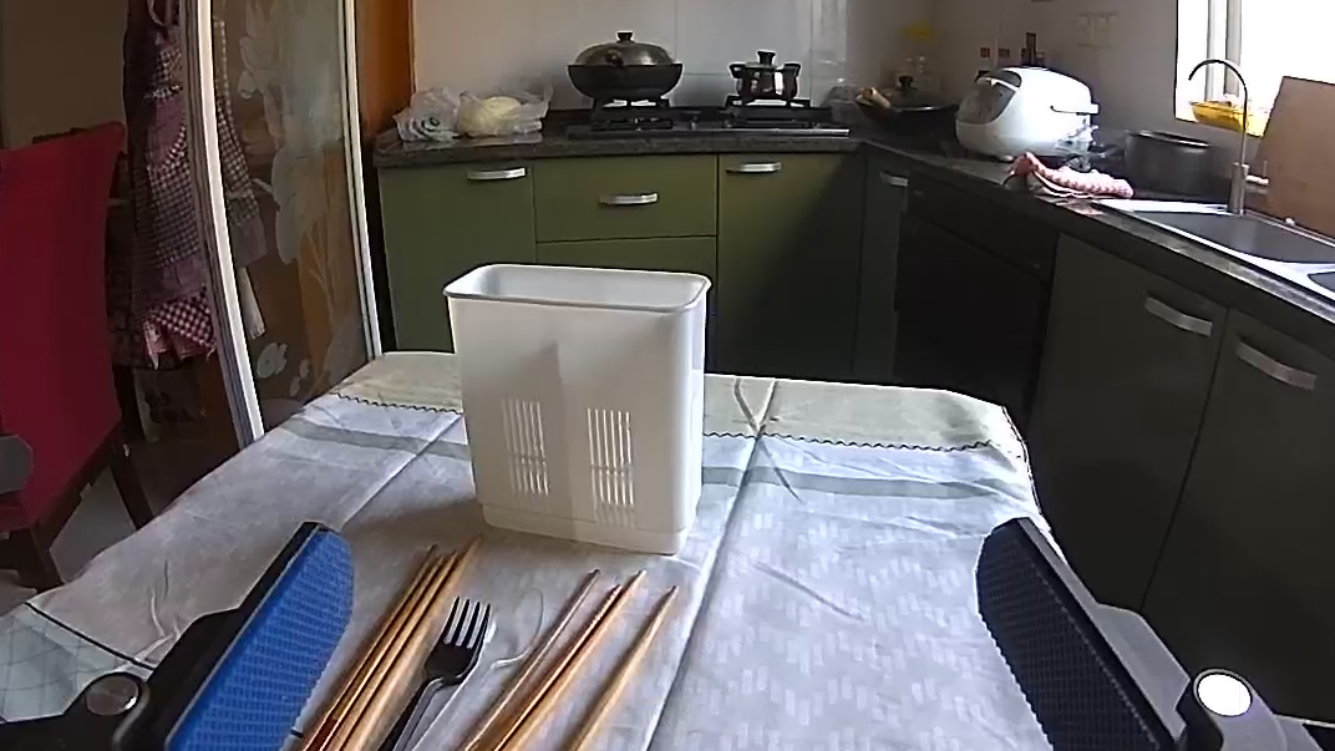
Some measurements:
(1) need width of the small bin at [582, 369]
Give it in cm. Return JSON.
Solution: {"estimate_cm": 13.9}
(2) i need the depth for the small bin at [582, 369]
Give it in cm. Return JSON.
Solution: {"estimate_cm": 41.0}
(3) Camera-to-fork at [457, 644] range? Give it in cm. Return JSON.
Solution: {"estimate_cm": 36.3}
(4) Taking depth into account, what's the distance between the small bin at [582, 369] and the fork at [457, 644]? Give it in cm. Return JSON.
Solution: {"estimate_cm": 16.1}
